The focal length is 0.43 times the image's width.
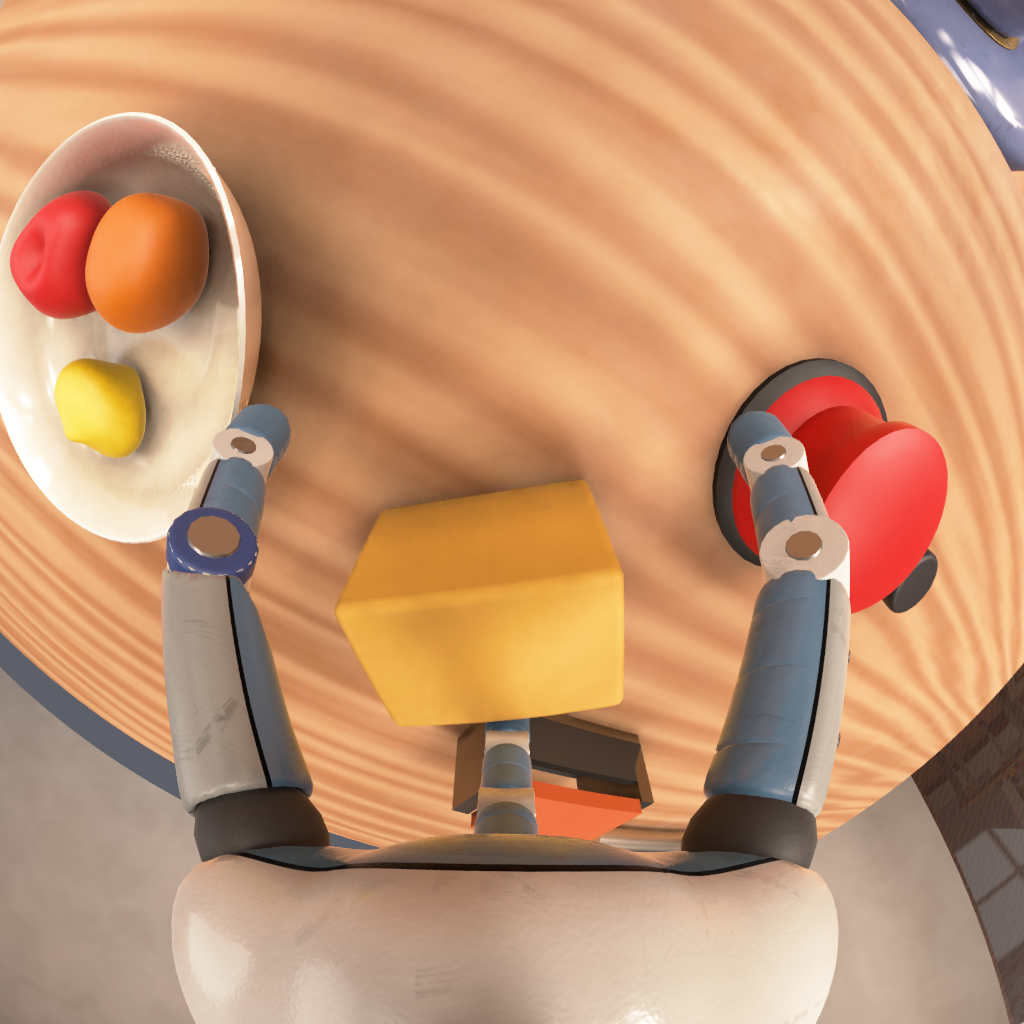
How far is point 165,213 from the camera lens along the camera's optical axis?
84 mm

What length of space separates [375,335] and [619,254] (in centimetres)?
9.5

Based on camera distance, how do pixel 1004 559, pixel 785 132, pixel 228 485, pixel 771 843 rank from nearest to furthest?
1. pixel 771 843
2. pixel 228 485
3. pixel 785 132
4. pixel 1004 559

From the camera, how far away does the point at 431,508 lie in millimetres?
175

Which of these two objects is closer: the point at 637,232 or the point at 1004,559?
the point at 637,232

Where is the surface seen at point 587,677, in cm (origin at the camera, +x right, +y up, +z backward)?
(2.6, -5.6, -14.0)

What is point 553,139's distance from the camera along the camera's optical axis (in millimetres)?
116

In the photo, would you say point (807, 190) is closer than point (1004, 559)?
Yes

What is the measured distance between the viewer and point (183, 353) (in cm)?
14.0

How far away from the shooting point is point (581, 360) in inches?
6.16

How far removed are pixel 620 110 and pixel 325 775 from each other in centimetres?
46.5

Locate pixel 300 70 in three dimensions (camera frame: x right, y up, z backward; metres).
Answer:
(-0.082, 0.171, -0.093)

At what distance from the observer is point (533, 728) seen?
23.3 cm

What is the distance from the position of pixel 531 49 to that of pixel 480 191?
0.066m

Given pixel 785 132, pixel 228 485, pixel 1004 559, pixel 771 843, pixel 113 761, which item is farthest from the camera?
pixel 113 761

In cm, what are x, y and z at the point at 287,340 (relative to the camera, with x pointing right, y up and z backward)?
(-8.9, 6.8, -14.9)

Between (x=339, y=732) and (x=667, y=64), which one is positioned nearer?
(x=667, y=64)

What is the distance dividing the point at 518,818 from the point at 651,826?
395mm

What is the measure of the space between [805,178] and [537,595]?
0.198 metres

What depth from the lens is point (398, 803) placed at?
1.069 ft

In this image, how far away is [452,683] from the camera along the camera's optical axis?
0.140 m

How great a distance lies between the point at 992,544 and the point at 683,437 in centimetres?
34.2

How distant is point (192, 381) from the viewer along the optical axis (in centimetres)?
14.6
